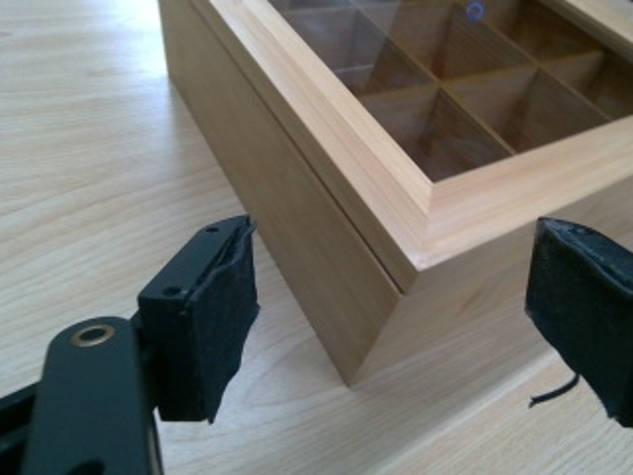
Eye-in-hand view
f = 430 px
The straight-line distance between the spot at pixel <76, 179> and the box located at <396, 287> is 0.18 m.
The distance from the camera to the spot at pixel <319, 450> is 0.16 m.
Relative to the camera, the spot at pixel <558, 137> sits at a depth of 0.22 m.
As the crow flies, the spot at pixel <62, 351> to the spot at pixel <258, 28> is 0.15 m.
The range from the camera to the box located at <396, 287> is 0.12 m.
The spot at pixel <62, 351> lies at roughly 0.07 m from the camera.
